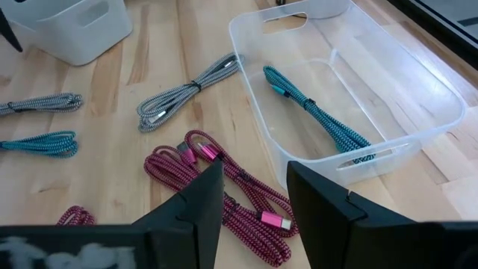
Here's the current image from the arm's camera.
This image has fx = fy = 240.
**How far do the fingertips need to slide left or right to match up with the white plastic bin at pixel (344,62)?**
13.3 centimeters to the right

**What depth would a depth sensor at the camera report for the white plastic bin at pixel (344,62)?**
32.7 centimeters

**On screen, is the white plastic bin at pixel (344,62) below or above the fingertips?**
above

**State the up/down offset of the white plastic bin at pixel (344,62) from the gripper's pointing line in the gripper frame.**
3.1 centimeters up

